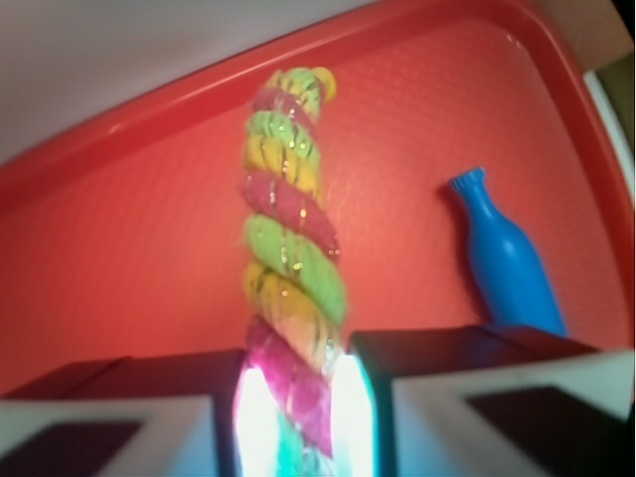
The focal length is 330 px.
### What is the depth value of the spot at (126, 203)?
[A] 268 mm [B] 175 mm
[B] 175 mm

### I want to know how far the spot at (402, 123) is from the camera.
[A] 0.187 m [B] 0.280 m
[A] 0.187 m

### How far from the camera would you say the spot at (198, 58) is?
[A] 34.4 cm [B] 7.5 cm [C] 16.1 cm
[C] 16.1 cm

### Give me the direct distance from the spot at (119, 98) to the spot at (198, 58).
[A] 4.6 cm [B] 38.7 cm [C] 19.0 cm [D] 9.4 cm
[A] 4.6 cm

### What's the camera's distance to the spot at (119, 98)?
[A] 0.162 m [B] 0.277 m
[A] 0.162 m

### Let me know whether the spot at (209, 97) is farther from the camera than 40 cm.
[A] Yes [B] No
[B] No

